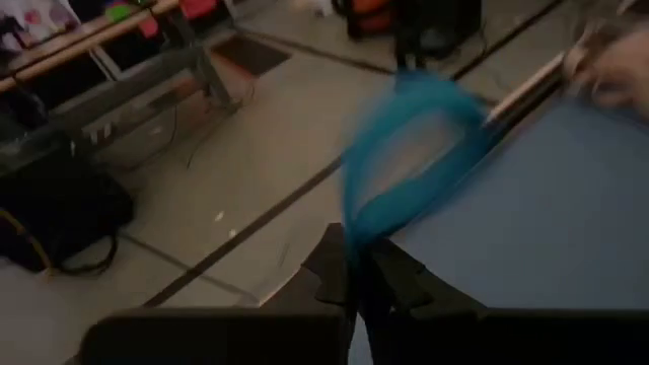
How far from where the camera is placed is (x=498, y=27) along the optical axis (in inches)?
90.15

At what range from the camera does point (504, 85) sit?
1.827m

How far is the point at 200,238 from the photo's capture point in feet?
5.547

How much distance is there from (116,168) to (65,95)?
54.3 cm

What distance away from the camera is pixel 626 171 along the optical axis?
0.309 metres

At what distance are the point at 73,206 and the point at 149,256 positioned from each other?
53.5 centimetres

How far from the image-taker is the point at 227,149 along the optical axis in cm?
222.4

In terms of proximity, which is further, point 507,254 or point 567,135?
point 567,135

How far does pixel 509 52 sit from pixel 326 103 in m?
1.206

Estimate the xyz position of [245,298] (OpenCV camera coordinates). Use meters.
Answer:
(-0.335, 0.468, 1.353)

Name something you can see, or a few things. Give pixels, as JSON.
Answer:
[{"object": "teal-blue rubber band", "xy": [406, 142]}]

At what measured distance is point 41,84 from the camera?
1.966m

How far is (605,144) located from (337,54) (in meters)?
2.644

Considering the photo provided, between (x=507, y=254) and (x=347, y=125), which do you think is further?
(x=347, y=125)

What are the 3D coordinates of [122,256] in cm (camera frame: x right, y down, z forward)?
(-111.9, 38.6, 177.9)

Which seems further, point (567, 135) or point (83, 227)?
point (83, 227)

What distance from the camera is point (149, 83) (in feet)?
7.381

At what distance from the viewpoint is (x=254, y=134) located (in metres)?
2.258
